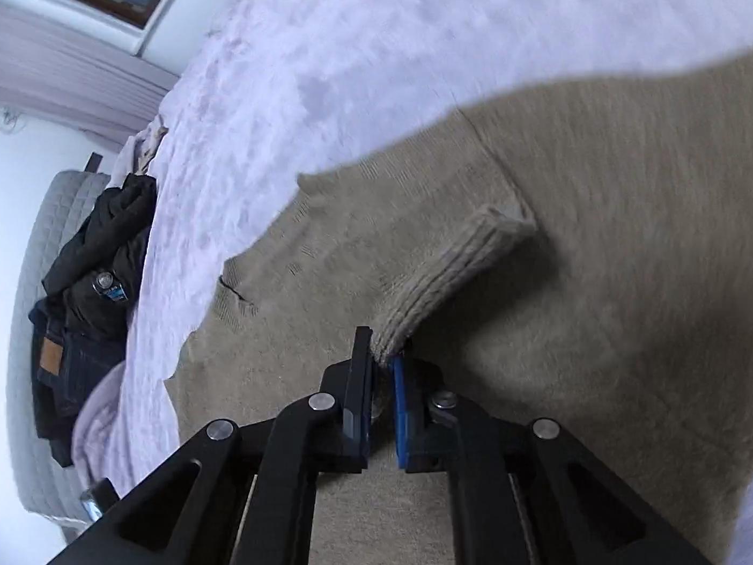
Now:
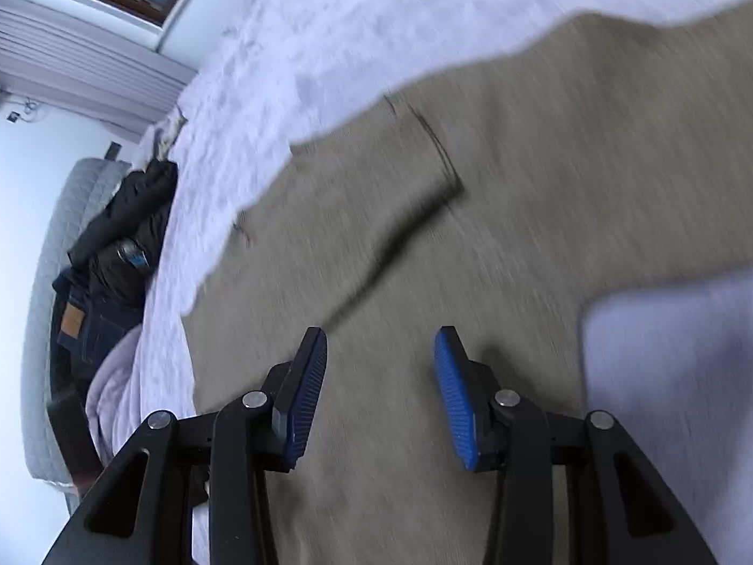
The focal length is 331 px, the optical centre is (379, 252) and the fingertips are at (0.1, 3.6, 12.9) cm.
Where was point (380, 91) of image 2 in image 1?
[443, 100]
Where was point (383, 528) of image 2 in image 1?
out of view
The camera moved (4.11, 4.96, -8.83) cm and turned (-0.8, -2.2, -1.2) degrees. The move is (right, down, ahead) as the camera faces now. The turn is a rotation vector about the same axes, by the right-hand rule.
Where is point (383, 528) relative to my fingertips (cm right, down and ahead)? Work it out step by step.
In image 1: out of view, so can't triangulate
Depth ≈ 14.2 cm
Right of the camera ≈ 0.2 cm
Down from the camera ≈ 15.9 cm
From the fingertips = (right, down, depth) - fingertips = (0.2, 15.9, 14.2) - (0.1, 3.6, 12.9) = (0.1, 12.3, 1.3) cm
If I closed now, would that point be between the fingertips? no
